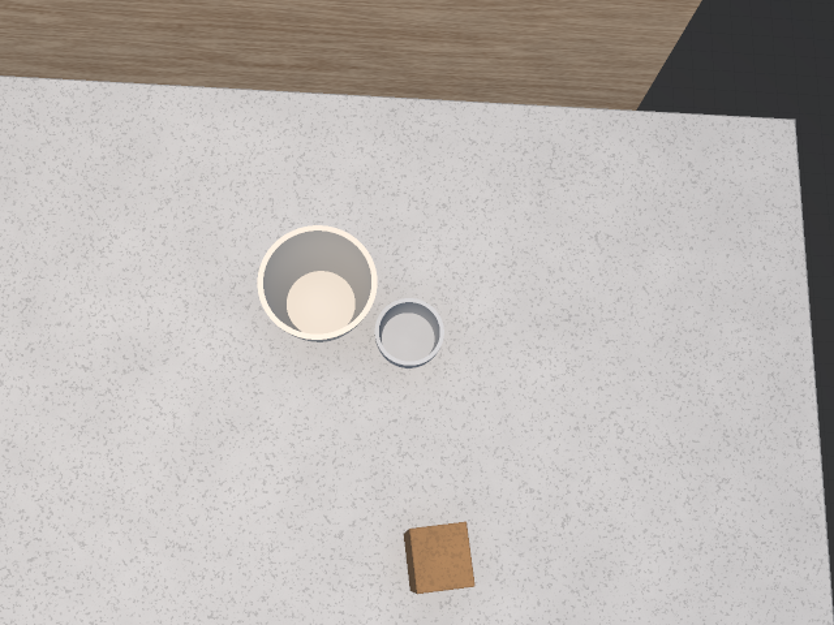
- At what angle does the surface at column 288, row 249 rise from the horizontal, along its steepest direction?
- 80°
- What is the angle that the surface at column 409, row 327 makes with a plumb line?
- 90°
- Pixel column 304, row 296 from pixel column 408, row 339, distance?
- 3.8 in
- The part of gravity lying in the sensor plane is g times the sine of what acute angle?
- 15°
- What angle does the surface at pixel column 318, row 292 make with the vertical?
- 90°
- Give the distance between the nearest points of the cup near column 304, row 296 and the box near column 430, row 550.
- 6.1 in
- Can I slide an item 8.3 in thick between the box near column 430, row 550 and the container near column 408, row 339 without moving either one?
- nope
